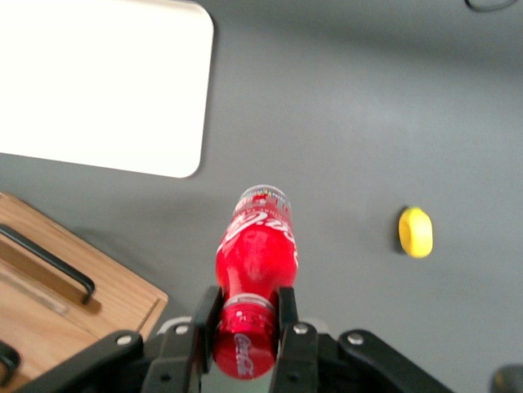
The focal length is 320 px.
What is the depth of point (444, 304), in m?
0.603
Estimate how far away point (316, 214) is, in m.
0.555
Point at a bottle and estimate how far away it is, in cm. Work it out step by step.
Location: (257, 252)
Opposite edges: (217, 281), (293, 283)
Size in pixels = √((293 − 217)² + (283 − 281)²) = 76 px
Actual size ≈ 4.0 cm
Depth = focal length × actual size ÷ size in pixels = 320 × 4.0 ÷ 76 = 16.8 cm
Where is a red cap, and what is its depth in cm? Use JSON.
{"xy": [242, 345], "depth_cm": 12.7}
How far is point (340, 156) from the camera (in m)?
0.535
